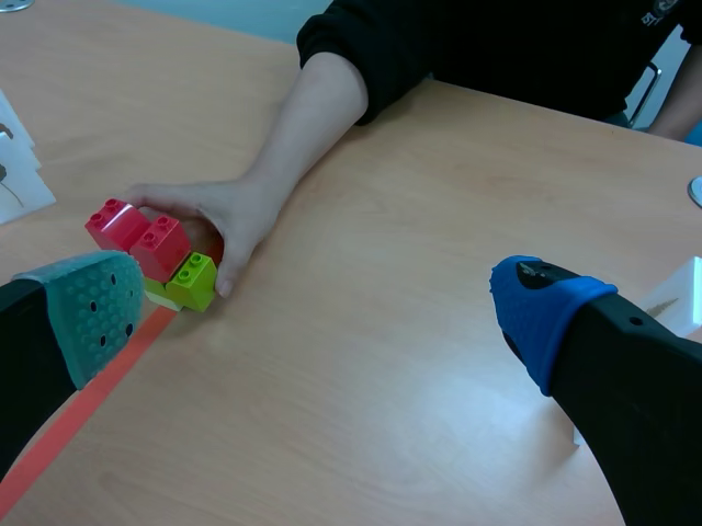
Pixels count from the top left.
Comparing point (419, 499) with point (472, 199), the nearer to the camera is point (419, 499).
The distance from the camera to point (344, 503) is 0.290 m.
From the lens, point (201, 436) is about 0.314 m away.
The range from the camera to point (0, 309) is 0.076 m.
Measured from the camera, point (253, 441) is 0.313 m away.
From the lens, point (162, 447) is about 0.309 m away.
Taking depth into account, point (419, 499) and point (344, 503) are 0.051 m apart.
The real-world distance between point (0, 309) and point (162, 447) is approximately 0.276 m.
